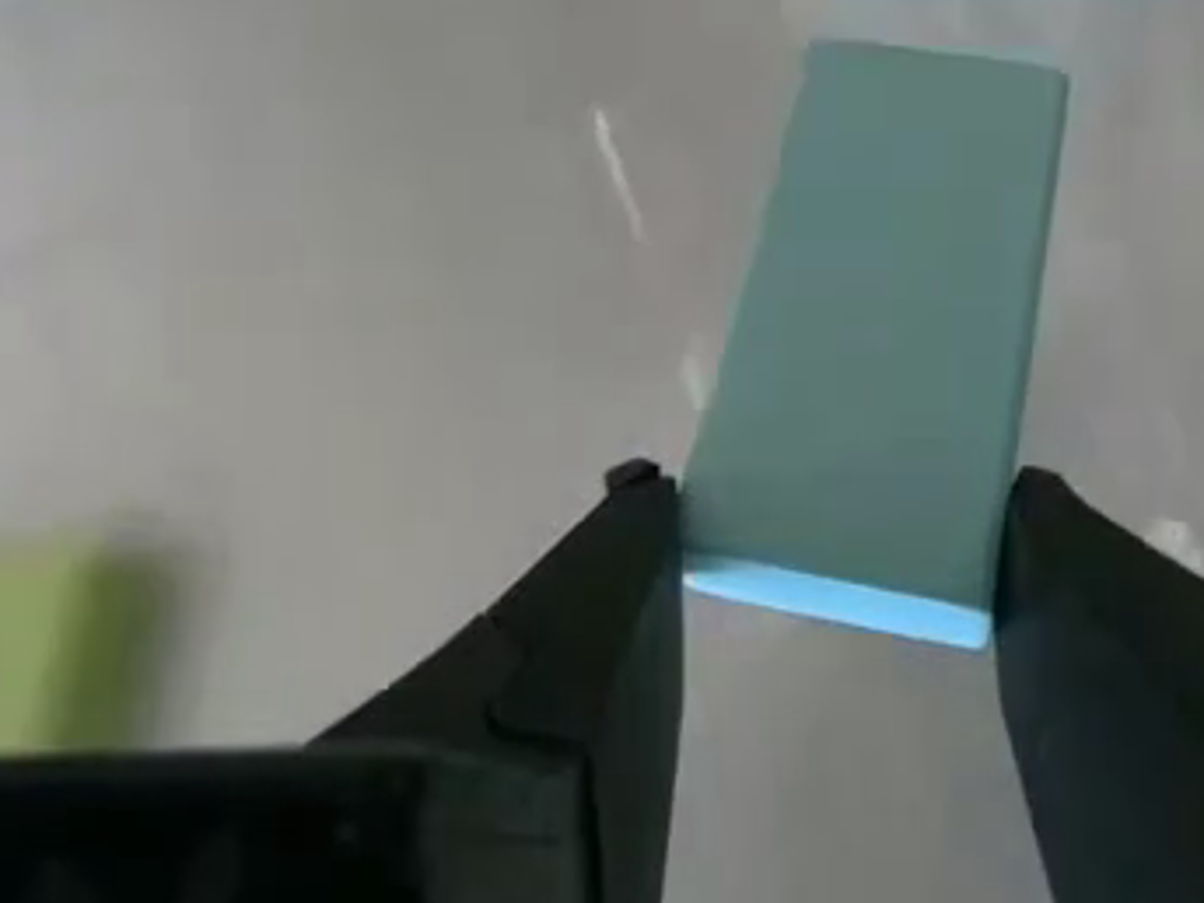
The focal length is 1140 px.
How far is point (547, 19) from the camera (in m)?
0.205
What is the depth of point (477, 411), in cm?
18.1
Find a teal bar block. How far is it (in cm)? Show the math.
Position in the image: (873, 330)
Opposite edges: (735, 309), (1028, 361)
Size in the image = sqrt((1028 - 735)^2 + (361 - 309)^2) = 298 px
Actual size: about 2.9 cm
Distance from the camera = focal length * actual size / size in the image = 1140 * 2.9 / 298 = 11.1 cm
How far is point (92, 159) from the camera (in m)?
0.229
